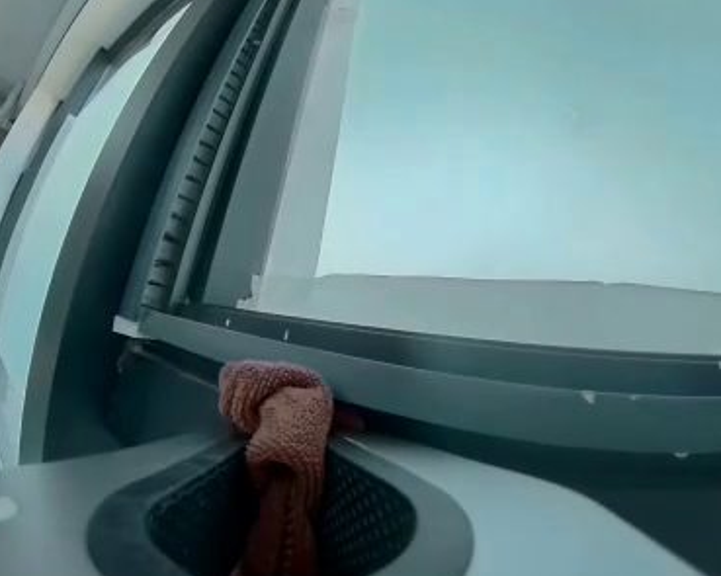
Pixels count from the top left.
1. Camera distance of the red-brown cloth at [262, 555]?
The camera is 7.0 cm from the red-brown cloth at [262, 555].
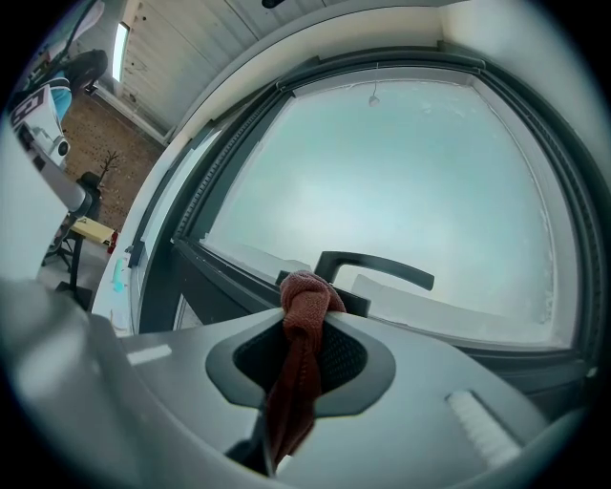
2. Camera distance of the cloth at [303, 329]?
The camera is 7.7 cm from the cloth at [303, 329].
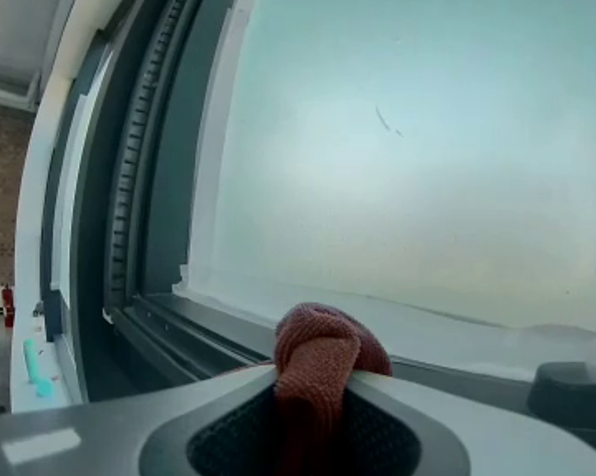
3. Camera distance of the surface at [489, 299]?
The camera is 11.4 cm from the surface at [489, 299].
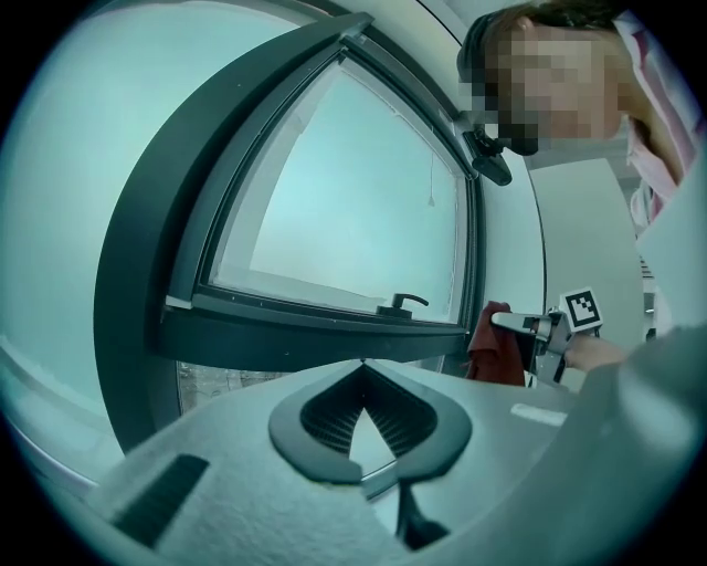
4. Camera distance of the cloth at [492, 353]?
The camera is 22.1 cm from the cloth at [492, 353].
